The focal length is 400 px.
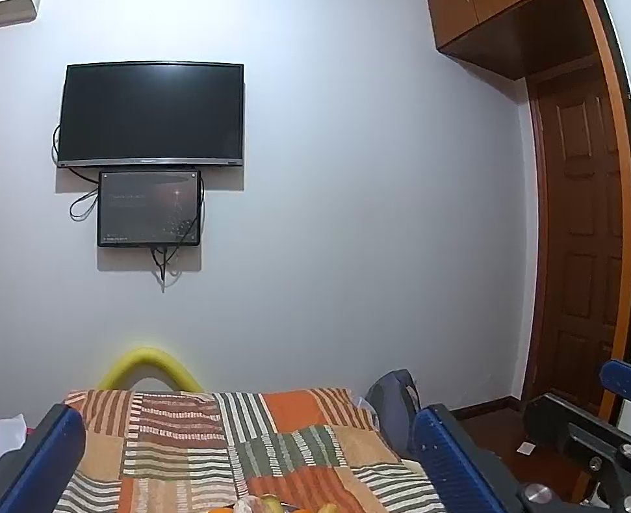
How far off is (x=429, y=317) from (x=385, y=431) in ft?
2.052

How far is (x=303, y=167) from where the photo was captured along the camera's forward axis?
1.674 meters

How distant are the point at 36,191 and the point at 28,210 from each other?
3.33 inches

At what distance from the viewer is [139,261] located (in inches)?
56.93

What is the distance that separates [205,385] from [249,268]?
526 millimetres

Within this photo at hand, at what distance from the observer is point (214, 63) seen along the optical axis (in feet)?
4.783

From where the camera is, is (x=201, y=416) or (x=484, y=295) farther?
(x=484, y=295)

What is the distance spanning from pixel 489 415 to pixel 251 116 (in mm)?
2082

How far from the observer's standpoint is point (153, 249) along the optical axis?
4.799 feet

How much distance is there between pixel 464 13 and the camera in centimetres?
164.4

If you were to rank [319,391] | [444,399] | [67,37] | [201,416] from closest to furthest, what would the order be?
[201,416]
[319,391]
[67,37]
[444,399]

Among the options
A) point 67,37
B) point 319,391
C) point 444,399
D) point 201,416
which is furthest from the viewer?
point 444,399

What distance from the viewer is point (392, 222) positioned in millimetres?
1834

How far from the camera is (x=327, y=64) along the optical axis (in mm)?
1707

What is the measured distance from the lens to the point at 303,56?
1666 mm

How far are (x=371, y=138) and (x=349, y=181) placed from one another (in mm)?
243

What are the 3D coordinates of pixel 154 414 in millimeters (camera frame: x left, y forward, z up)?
(330, 740, -329)

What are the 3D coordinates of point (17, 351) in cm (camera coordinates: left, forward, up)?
(119.6, 125.4, -36.7)

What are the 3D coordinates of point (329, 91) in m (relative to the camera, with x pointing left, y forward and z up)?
(-0.081, 1.710, 0.747)

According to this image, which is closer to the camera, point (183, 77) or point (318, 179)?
point (183, 77)

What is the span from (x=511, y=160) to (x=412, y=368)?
1.330 meters

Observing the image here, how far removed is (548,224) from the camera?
2037mm

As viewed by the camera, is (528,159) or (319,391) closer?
(319,391)
